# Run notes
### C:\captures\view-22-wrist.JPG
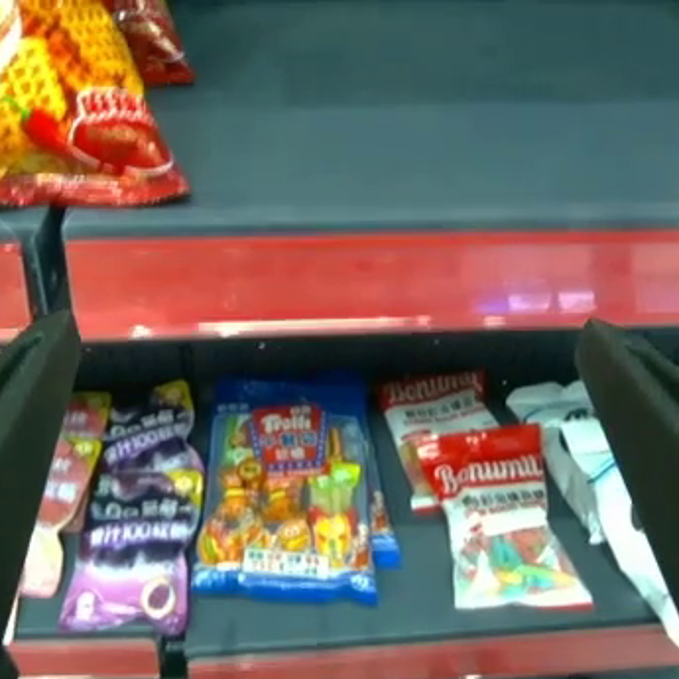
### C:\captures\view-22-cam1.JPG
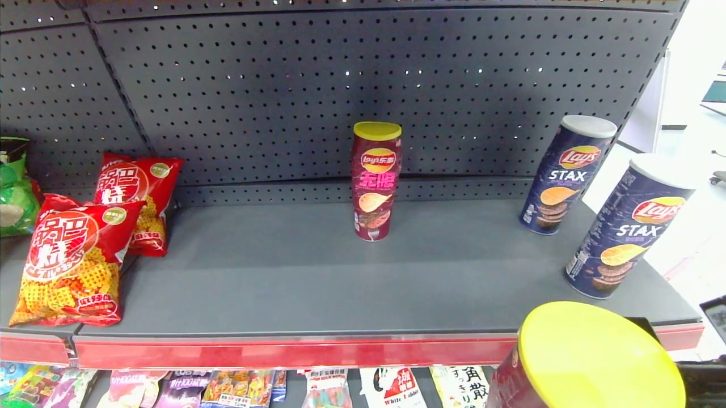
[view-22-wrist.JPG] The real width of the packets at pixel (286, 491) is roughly 134 millimeters.
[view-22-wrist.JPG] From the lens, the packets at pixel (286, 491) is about 526 millimeters away.
